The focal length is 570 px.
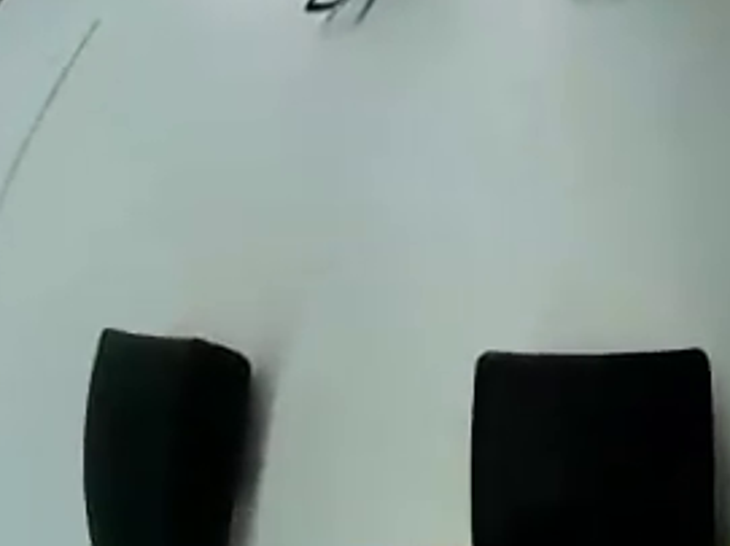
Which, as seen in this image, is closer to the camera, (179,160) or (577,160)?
(577,160)

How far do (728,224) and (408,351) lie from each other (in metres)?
0.09

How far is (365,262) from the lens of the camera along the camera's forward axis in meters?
0.17

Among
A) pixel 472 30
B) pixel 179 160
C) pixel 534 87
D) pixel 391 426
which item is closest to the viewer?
pixel 391 426

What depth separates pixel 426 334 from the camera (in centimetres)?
15.2

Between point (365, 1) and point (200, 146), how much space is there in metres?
0.09

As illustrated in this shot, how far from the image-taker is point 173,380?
0.486 feet

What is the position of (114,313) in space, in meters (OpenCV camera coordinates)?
(-0.104, 0.015, 0.215)

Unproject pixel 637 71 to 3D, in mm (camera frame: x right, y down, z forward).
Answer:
(83, -67, 159)

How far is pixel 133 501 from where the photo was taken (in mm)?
144

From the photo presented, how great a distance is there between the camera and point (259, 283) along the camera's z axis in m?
0.18

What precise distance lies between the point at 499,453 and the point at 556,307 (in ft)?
0.17

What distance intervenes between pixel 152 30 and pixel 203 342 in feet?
0.79

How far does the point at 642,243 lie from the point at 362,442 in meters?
0.09

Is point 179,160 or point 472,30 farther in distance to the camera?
point 179,160

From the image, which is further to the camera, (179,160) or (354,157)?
(179,160)

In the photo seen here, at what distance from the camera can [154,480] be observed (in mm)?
142

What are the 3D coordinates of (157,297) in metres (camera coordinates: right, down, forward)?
(-0.080, 0.008, 0.206)

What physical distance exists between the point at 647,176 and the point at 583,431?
0.279 ft

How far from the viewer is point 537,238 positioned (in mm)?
150

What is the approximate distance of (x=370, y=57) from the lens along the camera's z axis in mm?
211

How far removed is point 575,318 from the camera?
13.6cm

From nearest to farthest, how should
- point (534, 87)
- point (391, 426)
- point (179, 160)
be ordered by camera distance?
point (391, 426) → point (534, 87) → point (179, 160)
